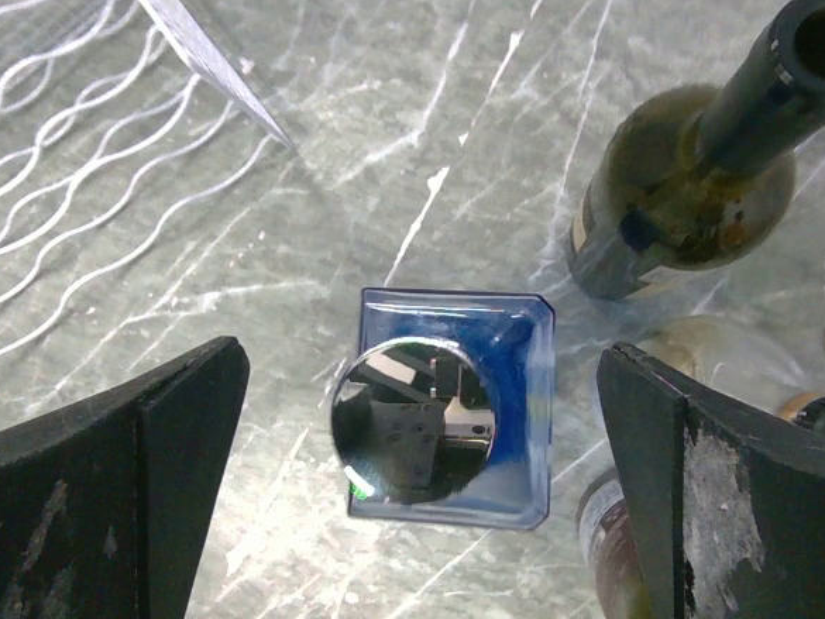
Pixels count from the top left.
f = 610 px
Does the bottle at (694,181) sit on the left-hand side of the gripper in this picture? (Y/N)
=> N
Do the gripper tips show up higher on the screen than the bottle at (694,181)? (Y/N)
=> N
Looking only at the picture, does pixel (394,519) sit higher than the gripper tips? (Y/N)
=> N
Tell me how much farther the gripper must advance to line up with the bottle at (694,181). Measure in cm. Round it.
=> 8cm
